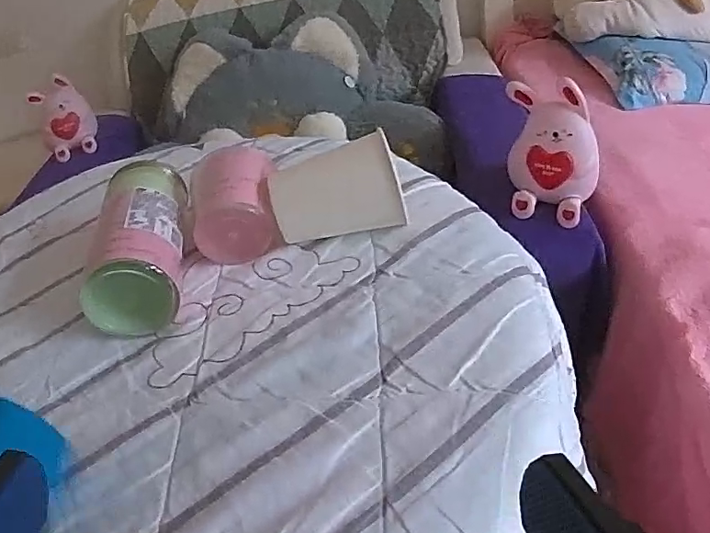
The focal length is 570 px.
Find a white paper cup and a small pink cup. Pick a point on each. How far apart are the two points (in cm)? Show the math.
White paper cup: at (339, 193), depth ≈ 38.2 cm
Small pink cup: at (232, 209), depth ≈ 39.0 cm
Offset across the image ≈ 7.4 cm
Depth offset = 39.0 - 38.2 = 0.8 cm
Straight-line distance = √(offset across the image² + depth offset²) = √(7.4² + 0.8²) = 7.4 cm
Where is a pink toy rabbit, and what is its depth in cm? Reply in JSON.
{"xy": [554, 155], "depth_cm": 58.5}
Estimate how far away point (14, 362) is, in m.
0.377
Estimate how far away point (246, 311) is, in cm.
37.3
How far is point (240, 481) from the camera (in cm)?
27.3
